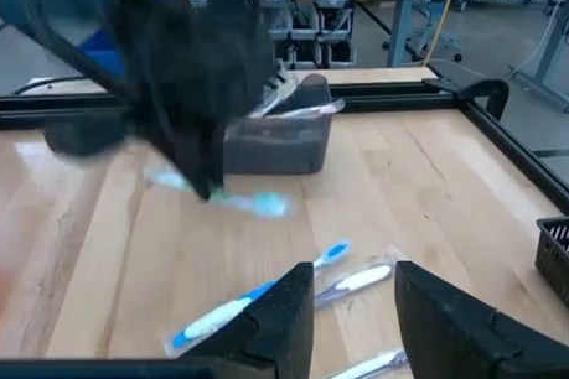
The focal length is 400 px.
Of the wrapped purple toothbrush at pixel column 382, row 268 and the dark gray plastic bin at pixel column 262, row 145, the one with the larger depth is the dark gray plastic bin.
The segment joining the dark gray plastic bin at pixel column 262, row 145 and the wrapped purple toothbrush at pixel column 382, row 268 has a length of 20.5 cm.
